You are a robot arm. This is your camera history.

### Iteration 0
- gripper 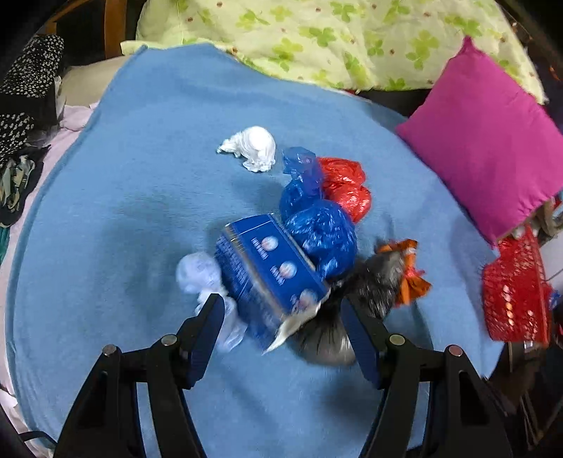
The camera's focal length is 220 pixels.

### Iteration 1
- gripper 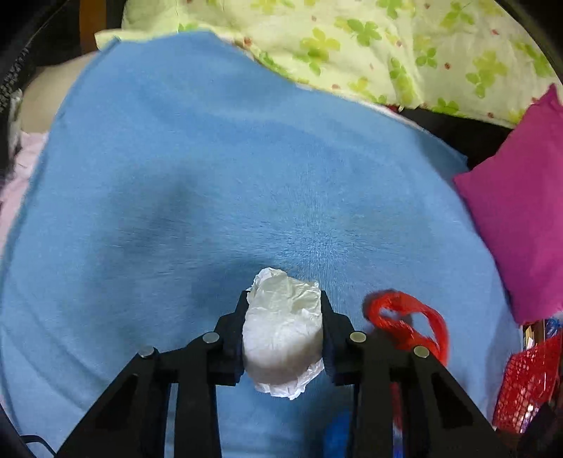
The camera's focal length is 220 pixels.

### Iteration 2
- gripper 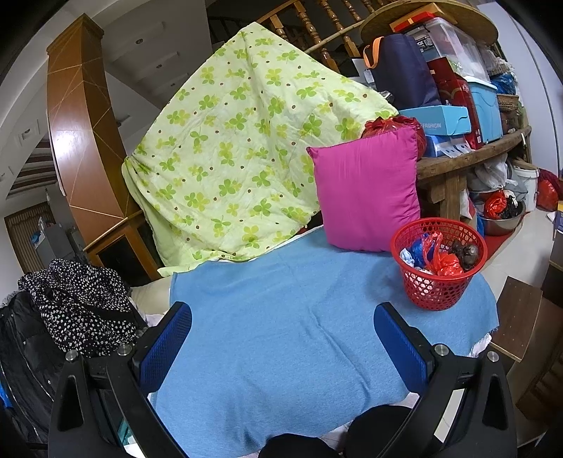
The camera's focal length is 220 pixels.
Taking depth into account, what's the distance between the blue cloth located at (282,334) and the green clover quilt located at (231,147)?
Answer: Just about 101.3 cm.
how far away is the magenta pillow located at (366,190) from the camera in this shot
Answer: Its depth is about 57.2 cm.
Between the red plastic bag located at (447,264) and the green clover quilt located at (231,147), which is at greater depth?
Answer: It would be the green clover quilt.
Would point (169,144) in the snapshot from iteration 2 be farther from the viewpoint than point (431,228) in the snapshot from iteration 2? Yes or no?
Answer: yes
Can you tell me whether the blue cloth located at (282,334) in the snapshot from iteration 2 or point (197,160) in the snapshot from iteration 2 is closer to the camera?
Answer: Looks like the blue cloth located at (282,334) in the snapshot from iteration 2.
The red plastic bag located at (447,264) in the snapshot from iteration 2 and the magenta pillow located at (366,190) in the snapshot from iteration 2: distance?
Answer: Around 31.6 cm.
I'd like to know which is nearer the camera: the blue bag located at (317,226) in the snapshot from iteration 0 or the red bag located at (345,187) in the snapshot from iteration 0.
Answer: The blue bag is closer.
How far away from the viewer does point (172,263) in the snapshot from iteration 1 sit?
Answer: It's 13.9 cm away.
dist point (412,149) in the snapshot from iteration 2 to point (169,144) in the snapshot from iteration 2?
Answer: About 120.8 cm, straight-line.
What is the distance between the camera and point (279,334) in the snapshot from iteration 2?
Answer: Approximately 51.8 cm.
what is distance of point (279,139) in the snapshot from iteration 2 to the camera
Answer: Roughly 96.2 cm.
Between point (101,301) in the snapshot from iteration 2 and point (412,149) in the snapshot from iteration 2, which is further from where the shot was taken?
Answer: Point (101,301) in the snapshot from iteration 2 is further.
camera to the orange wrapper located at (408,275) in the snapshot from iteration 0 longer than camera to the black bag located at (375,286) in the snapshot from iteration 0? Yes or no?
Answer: yes
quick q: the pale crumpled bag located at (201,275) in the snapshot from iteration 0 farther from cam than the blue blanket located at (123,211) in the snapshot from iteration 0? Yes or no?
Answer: no
